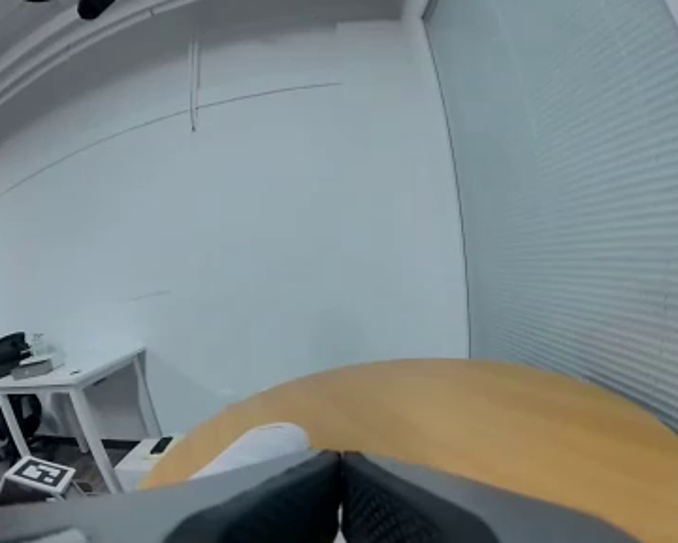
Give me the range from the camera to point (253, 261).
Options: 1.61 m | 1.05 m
1.61 m
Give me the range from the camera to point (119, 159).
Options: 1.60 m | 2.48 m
1.60 m
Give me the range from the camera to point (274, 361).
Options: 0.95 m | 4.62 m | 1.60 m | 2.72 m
1.60 m
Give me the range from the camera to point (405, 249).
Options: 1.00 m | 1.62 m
1.62 m
